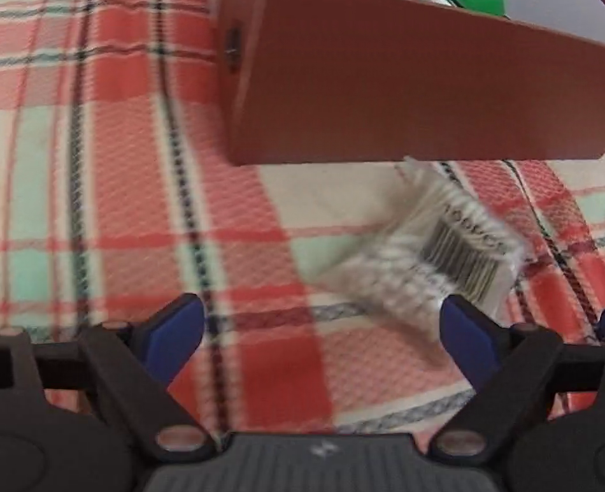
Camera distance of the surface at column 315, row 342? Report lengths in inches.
~7.4 inches

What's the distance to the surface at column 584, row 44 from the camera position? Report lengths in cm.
~18.5 centimetres

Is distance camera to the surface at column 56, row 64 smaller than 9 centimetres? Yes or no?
no

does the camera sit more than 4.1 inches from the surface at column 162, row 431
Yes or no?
no

